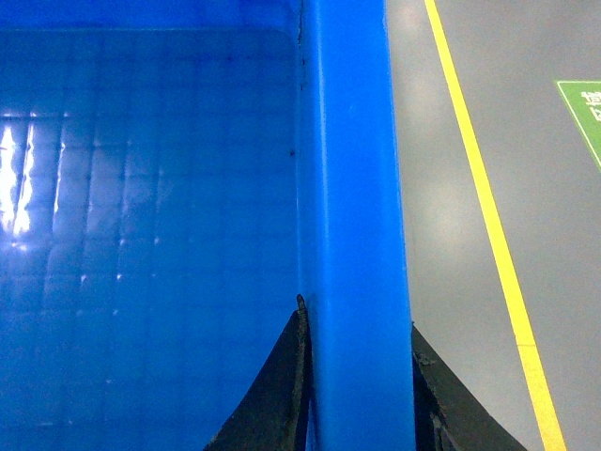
Prompt: am i right that point (63, 218) is further from camera than point (537, 400)
Response: No

Prompt: How far off is point (49, 412) from whoever took this picture? A rough figure will do.
Response: Approx. 203 millimetres

Prompt: From where this photo was taken, how far away is point (191, 247)? A rough figure will do.
Response: Approx. 223 millimetres

Prompt: Who is nearer to the camera, point (154, 40) or point (69, 179)?
Response: Point (69, 179)

Prompt: Tell me how far into the scene point (97, 98) sits, measured from the camera. A rough figure will do.
Response: Approx. 241 millimetres

